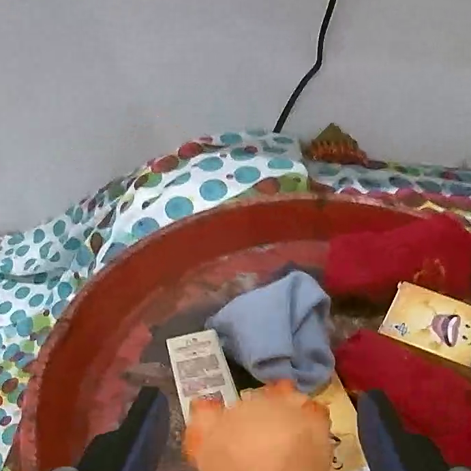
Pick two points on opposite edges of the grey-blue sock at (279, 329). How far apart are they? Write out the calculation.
Actual size: about 5.7 cm
Edges: (252, 289), (319, 388)
Apparent size = sqrt((319 - 252)^2 + (388 - 289)^2) = 120 px
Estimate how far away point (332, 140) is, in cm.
43.7
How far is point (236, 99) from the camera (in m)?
0.431
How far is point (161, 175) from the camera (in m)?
0.388
